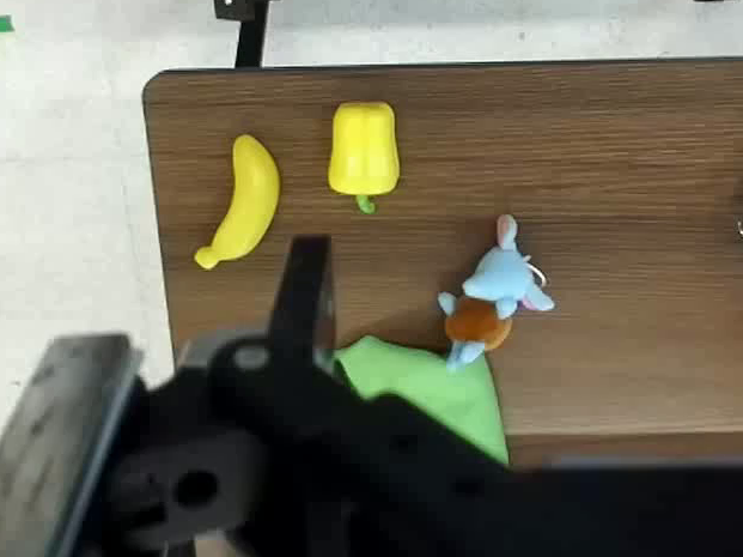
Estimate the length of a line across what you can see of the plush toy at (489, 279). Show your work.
True size ≈ 4.6 cm
Edges: (465, 291), (527, 262)
Size in pixels = sqrt((527 - 465)^2 + (291 - 262)^2) = 68 px
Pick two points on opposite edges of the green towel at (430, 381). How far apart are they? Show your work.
True size ≈ 12.0 cm
Edges: (353, 344), (499, 414)
Size in pixels = sqrt((499 - 353)^2 + (414 - 344)^2) = 162 px
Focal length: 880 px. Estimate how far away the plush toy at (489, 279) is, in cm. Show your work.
Distance = focal length * true size / size in pixels = 880 * 4.6 / 68 = 59.5 cm
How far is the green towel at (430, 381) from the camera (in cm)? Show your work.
Distance = focal length * true size / size in pixels = 880 * 12.0 / 162 = 65.2 cm
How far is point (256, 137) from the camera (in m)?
0.578
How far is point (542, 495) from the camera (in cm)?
8.6
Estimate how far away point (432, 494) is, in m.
0.085
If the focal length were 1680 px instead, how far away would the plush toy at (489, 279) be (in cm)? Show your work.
Distance = focal length * true size / size in pixels = 1680 * 4.6 / 68 = 113.6 cm
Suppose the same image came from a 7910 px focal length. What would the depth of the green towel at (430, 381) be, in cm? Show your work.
Distance = focal length * true size / size in pixels = 7910 * 12.0 / 162 = 585.9 cm
